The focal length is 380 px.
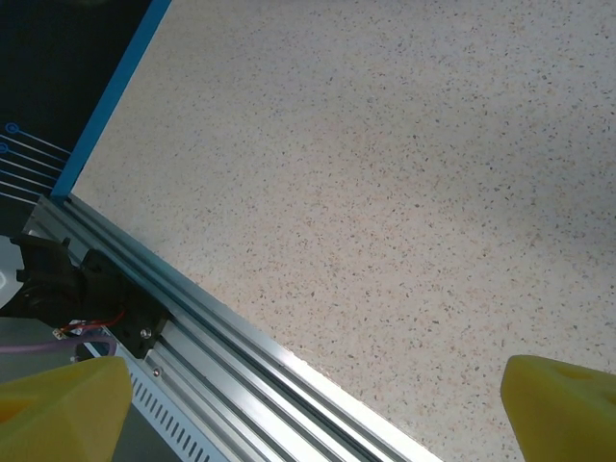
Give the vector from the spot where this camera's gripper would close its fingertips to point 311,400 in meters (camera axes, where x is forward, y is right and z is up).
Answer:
(0.274, 0.001, -0.128)

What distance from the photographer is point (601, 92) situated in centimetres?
31.7

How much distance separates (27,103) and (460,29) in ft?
2.174

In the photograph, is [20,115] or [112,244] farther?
[20,115]

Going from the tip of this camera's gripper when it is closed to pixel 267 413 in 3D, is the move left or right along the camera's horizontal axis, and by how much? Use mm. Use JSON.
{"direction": "left", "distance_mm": 44}

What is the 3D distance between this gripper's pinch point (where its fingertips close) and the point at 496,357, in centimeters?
26.7

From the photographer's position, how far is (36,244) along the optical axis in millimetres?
408

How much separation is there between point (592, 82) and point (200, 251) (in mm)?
439

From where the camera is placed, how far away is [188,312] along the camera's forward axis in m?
0.465

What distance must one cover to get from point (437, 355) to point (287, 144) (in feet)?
0.936

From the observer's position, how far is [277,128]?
0.469 meters

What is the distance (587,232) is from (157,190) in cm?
50.8

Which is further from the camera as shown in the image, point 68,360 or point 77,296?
point 68,360

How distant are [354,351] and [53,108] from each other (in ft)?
2.155

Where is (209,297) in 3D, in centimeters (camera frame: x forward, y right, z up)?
(45.3, -12.0, -7.6)

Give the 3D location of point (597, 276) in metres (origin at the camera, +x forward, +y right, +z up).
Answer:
(0.287, 0.222, -0.032)

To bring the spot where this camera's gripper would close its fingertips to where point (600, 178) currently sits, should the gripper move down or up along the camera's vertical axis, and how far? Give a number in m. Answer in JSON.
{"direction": "up", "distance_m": 0.080}

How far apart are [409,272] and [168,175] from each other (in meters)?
0.369

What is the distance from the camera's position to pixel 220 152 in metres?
0.503

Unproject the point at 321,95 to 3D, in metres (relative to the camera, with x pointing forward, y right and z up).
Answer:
(0.450, 0.015, 0.167)

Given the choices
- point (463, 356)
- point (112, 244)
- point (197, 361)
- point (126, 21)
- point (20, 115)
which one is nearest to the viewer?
point (463, 356)

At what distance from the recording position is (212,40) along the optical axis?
1.877ft

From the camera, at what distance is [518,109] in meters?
0.345

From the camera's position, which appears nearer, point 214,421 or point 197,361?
point 214,421

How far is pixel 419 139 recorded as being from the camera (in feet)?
1.252

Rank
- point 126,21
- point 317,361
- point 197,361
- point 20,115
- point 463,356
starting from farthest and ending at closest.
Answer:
point 126,21 > point 20,115 > point 197,361 > point 317,361 > point 463,356

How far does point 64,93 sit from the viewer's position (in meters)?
0.652
